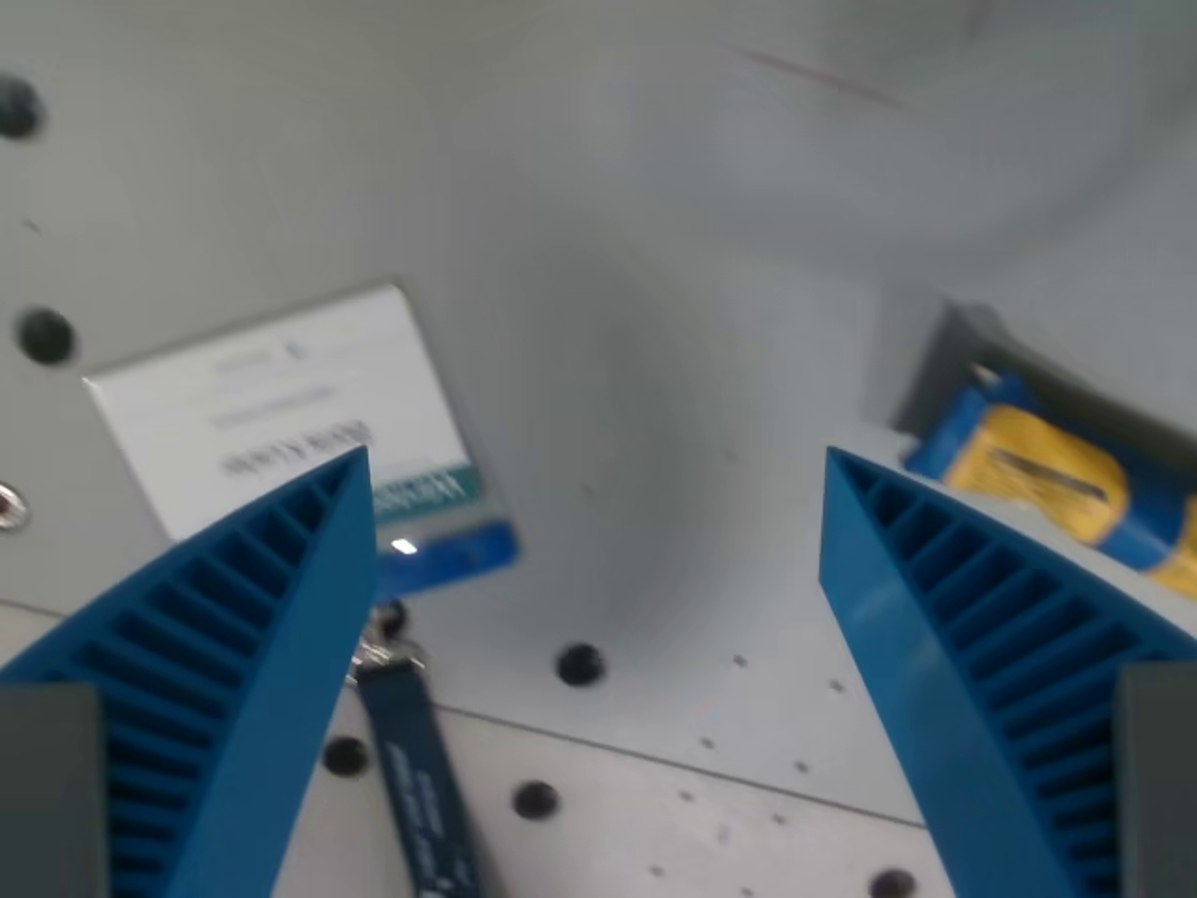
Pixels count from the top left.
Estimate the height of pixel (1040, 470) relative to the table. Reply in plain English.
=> Its height is 3.2cm.
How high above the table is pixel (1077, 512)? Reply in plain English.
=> Its height is 3.2cm.
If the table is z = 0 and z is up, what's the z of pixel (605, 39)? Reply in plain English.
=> Its height is 0.0cm.
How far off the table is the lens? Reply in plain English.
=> The camera is at 33.1cm.
